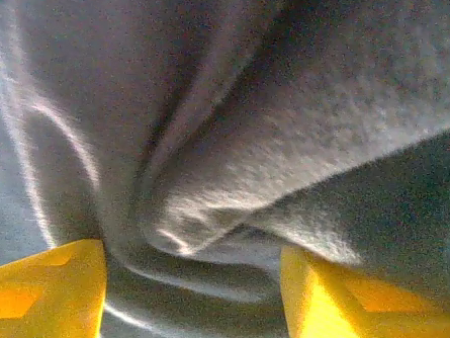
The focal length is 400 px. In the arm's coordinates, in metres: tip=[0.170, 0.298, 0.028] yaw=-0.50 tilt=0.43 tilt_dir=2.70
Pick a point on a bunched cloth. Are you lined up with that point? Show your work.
Bunched cloth: pixel (194, 168)
Going straight down, the gripper lands at: (194, 255)
Gap right in the image ≈ 0.000 m
Gap up in the image ≈ 0.024 m
Image right, in the arm's axes = (cos(yaw), sin(yaw)) = (cos(-0.50), sin(-0.50)) = (0.878, -0.479)
Image up, in the arm's axes = (-sin(yaw), cos(yaw)) = (0.479, 0.878)
Move = gap right × image right + gap up × image up = 0.000 × (0.878, -0.479) + 0.024 × (0.479, 0.878) = (0.011, 0.021) m
New position = tip + move = (0.170, 0.298) + (0.011, 0.021) = (0.181, 0.319) m
Length of the move = √(0.011² + 0.021²) = 0.024 m
Lined up (within 0.02 m)? 0.024 ≥ 0.02, so no
